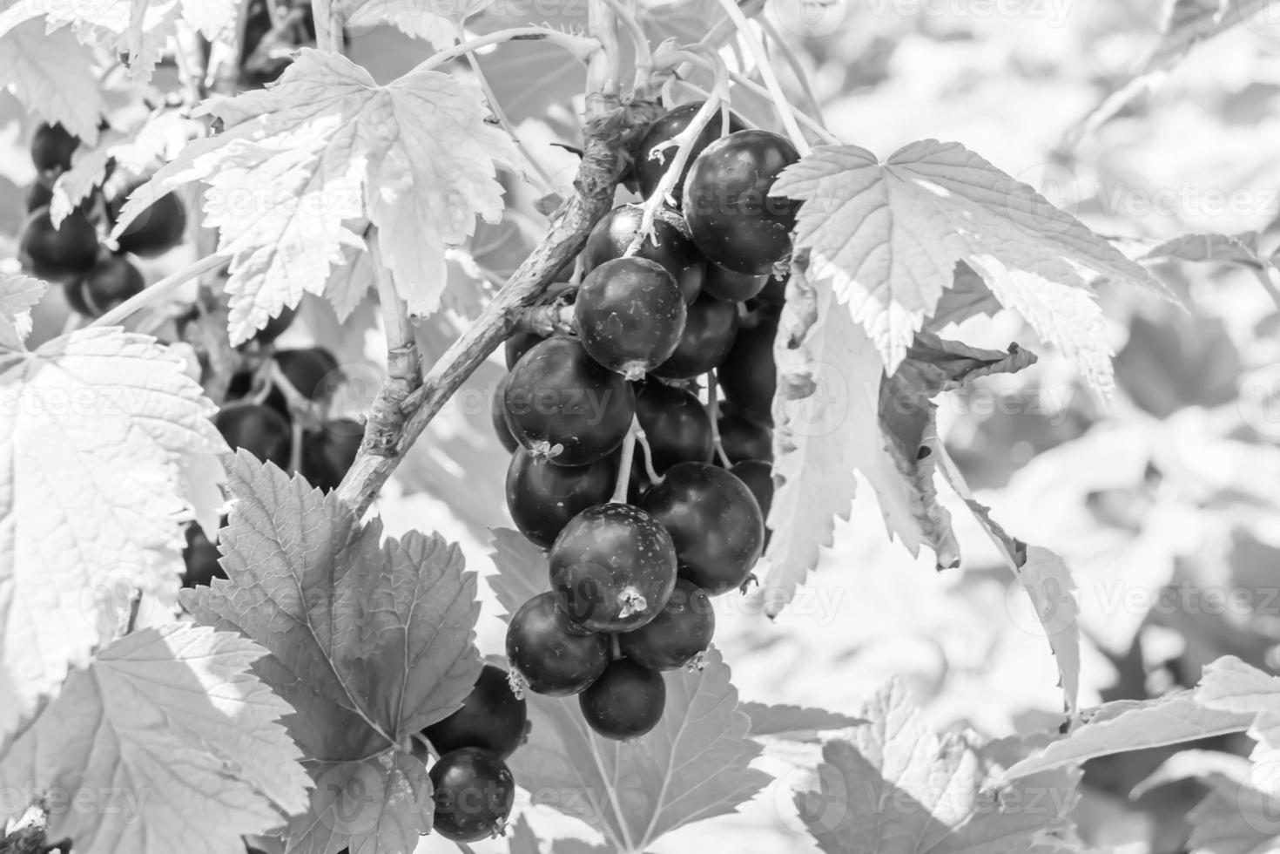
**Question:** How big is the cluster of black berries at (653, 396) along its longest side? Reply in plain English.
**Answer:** About 2.0 inches.

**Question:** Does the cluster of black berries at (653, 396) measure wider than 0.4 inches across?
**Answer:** yes

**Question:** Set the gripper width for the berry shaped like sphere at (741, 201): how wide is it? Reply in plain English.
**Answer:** It's about 0.4 inches across.

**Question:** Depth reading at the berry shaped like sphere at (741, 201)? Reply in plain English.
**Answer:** 5.4 inches or so.

